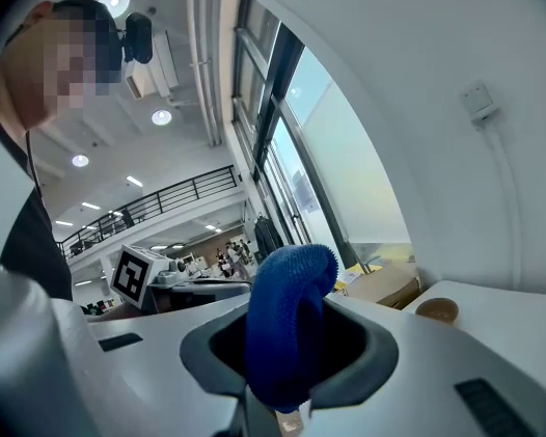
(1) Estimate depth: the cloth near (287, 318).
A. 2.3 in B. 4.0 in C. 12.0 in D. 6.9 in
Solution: A
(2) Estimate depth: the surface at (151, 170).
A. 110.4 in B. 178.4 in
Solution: B
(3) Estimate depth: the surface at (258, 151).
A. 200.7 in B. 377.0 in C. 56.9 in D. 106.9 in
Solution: D
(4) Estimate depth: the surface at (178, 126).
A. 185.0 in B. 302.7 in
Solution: A
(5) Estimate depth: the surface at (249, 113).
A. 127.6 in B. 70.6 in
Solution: A
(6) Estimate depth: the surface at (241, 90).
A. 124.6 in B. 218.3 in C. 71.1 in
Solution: A
